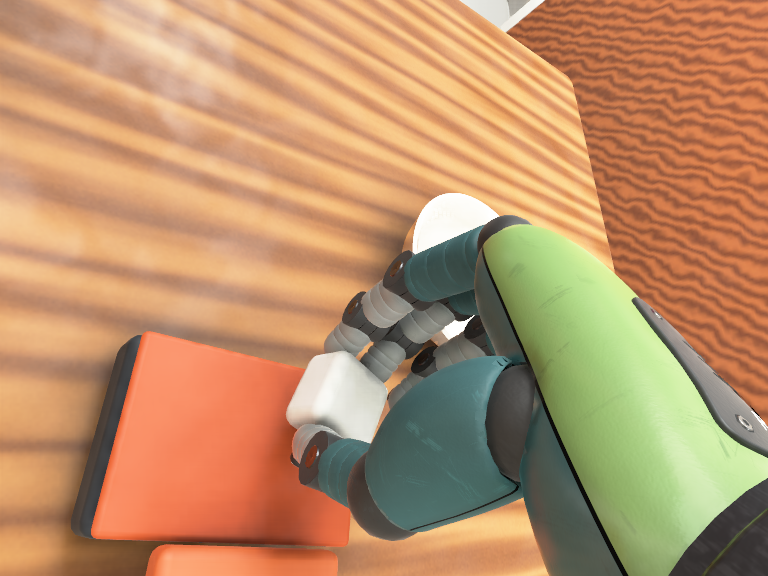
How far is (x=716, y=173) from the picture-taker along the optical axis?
655 millimetres

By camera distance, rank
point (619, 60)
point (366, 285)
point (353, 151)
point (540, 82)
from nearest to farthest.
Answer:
point (366, 285) < point (353, 151) < point (540, 82) < point (619, 60)

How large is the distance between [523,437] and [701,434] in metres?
0.027

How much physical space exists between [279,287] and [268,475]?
0.099 m

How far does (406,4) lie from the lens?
420 millimetres

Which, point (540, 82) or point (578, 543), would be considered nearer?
point (578, 543)

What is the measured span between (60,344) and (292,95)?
190mm

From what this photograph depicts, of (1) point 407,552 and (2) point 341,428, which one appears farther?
(1) point 407,552

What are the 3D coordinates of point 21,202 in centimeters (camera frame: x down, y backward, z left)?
(-3.3, -20.4, 14.2)

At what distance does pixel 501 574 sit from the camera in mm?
300

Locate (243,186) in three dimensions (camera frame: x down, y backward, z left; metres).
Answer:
(-0.053, -0.271, 0.073)

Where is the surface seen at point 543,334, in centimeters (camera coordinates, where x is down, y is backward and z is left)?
(0.9, -9.9, -3.0)

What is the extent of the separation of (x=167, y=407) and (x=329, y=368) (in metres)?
0.058

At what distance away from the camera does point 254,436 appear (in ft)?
0.654

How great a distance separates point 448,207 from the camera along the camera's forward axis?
32.9cm

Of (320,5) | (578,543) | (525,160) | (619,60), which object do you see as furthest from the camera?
(619,60)

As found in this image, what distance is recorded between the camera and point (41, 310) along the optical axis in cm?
19.7

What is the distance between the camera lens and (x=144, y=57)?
0.257 meters

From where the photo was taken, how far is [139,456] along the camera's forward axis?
0.173 metres

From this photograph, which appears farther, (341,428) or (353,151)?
(353,151)

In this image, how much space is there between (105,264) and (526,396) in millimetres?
189

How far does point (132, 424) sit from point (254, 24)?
0.243 meters

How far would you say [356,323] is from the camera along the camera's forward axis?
19.0cm
